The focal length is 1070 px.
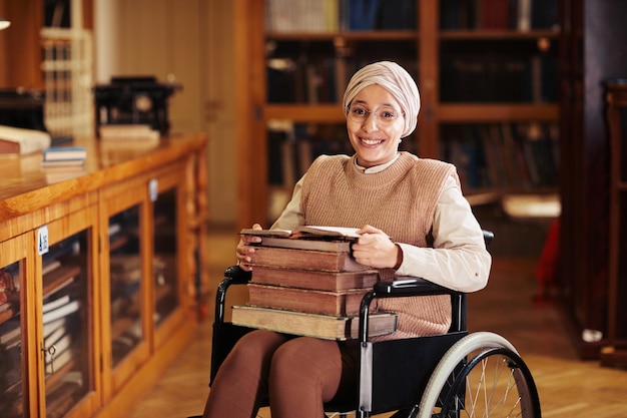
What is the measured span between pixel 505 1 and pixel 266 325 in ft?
13.7

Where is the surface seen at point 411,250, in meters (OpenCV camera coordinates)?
(0.21, 0.09, 2.28)

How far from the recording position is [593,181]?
13.6 feet

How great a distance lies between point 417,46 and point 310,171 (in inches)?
142

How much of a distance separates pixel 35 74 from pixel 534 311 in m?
2.88

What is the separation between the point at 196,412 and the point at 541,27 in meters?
3.46

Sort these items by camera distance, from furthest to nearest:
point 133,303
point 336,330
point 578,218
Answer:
1. point 578,218
2. point 133,303
3. point 336,330

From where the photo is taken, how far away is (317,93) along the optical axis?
6.06 meters

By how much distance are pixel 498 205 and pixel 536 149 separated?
39 cm

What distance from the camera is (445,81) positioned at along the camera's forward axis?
6.07m

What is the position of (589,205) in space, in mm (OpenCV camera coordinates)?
(1068, -12, 4152)

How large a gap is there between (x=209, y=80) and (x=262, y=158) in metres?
2.22

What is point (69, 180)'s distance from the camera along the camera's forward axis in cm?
278

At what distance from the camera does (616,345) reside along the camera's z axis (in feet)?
13.4

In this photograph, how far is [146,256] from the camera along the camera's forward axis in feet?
12.6

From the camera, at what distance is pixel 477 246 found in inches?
91.9

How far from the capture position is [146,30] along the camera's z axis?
26.5 ft

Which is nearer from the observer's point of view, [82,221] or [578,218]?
[82,221]

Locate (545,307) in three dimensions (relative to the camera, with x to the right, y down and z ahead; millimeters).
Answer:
(1132, 479, 5238)

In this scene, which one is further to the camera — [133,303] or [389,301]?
[133,303]

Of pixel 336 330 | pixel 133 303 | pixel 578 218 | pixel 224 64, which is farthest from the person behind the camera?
pixel 224 64

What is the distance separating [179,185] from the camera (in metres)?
4.46

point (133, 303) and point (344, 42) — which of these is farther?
point (344, 42)
